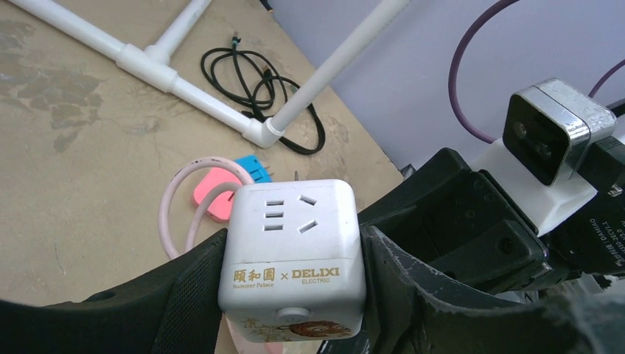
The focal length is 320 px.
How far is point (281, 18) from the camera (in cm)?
81.2
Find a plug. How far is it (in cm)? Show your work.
Position in the image: (292, 283)
Edge pixels: (222, 264), (362, 257)
Span in pixels = √((362 - 222)² + (264 - 257)²) = 140 px
Real span ≈ 5.4 cm
Distance = focal length × real span / span in pixels = 320 × 5.4 / 140 = 12.3 cm
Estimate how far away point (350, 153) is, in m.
0.68
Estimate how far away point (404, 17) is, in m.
0.69
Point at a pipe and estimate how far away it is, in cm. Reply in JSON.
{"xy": [161, 49], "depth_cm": 43.1}
